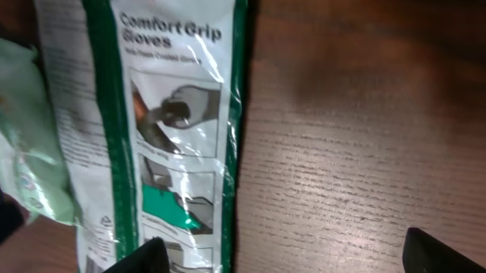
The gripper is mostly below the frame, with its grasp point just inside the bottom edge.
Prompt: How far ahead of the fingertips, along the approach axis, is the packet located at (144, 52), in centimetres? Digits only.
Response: 7.4

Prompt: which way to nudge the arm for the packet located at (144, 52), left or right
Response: left

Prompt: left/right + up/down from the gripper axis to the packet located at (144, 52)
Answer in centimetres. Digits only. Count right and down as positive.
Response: [-6.3, -5.4]

